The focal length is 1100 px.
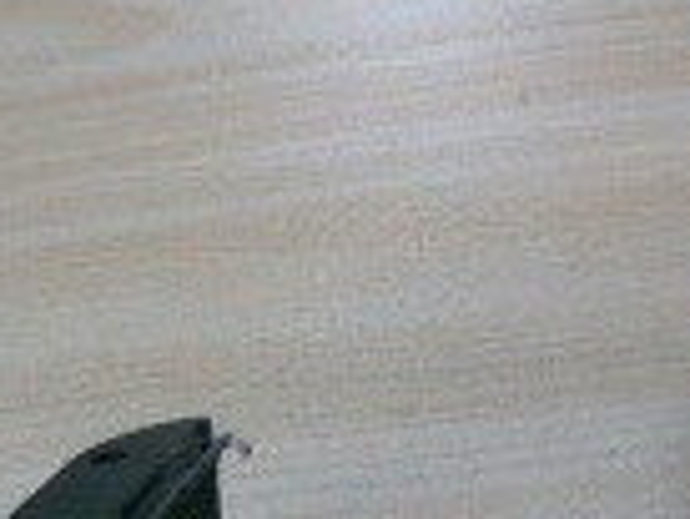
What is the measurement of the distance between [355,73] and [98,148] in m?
0.047

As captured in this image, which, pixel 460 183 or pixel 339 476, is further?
pixel 460 183

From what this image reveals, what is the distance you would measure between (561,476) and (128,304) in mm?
73

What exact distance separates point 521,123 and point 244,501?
84 mm

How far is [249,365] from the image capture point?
0.169 m

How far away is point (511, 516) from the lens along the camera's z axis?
0.488 ft

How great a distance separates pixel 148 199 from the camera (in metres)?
0.193

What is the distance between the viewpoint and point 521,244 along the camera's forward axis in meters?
0.179

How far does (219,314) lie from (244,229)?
17mm

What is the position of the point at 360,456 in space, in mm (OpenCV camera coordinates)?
(2, 28, 158)

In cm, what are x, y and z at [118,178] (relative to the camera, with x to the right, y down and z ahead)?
(-3.7, -1.3, 19.6)

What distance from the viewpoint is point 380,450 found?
158 mm

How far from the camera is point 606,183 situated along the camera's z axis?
0.186 m

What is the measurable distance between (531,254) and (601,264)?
0.038 ft

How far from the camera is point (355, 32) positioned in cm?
21.4

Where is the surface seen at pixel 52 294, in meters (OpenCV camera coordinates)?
(-0.044, 0.006, 0.182)

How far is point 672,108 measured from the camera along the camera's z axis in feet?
0.639

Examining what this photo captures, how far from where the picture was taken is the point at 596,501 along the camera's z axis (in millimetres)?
149

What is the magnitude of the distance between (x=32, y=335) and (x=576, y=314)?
0.273 ft

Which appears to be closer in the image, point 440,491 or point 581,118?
point 440,491
